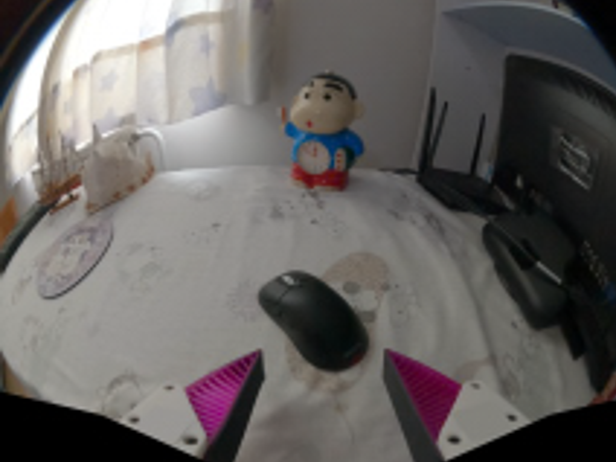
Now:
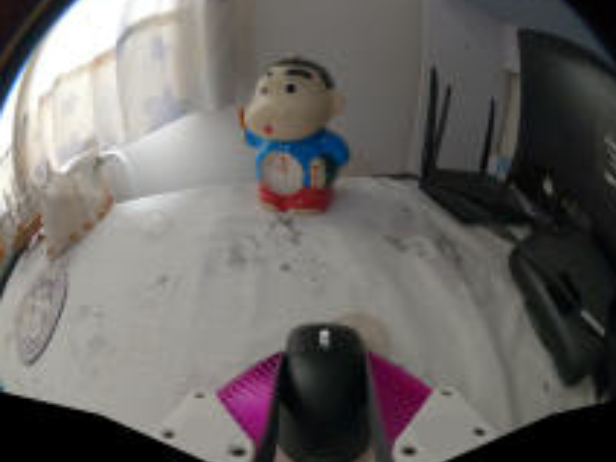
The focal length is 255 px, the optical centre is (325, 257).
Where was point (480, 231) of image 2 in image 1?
[462, 214]
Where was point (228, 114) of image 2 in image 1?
[265, 110]
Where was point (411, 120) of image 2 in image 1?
[415, 128]
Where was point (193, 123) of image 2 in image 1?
[229, 114]
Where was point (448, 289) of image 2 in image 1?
[432, 246]
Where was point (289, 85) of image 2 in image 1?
[326, 95]
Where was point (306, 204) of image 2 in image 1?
[329, 183]
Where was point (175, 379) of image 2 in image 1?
[229, 286]
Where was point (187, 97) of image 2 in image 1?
[226, 90]
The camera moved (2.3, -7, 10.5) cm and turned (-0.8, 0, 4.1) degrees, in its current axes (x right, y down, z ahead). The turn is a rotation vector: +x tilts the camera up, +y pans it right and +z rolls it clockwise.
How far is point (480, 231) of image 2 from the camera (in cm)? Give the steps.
Same point in image 1: (462, 214)
Lens distortion: too large to triangulate
Estimated depth: about 35.7 cm
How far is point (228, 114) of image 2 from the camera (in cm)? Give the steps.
Same point in image 1: (265, 110)
Lens distortion: too large to triangulate
Estimated depth: about 52.8 cm
